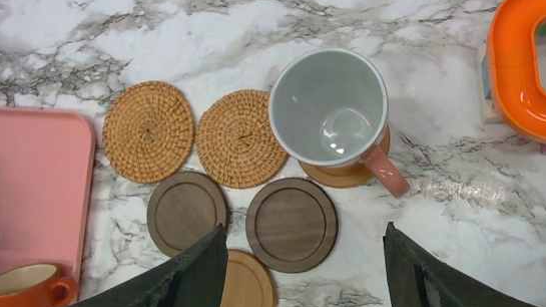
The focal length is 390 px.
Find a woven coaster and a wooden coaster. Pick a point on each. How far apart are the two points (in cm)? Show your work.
Woven coaster: pixel (241, 154), depth: about 38.6 cm
Wooden coaster: pixel (293, 223), depth: about 37.1 cm
Difference across the image: about 8.4 cm
Depth difference = 38.6 - 37.1 = 1.5 cm
Distance = sqrt(difference across the image^2 + depth difference^2) = sqrt(8.4^2 + 1.5^2) = 8.5 cm
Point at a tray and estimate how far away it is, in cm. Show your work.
Pixel: (45, 145)
Edges: (46, 110), (46, 261)
Span in the image = 261 - 110 = 151 px
Actual span: about 16.7 cm
Distance from the camera = focal length * actual span / span in the image = 390 * 16.7 / 151 = 43.1 cm
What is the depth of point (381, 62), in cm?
37.0
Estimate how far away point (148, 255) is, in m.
0.406
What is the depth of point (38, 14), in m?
0.455
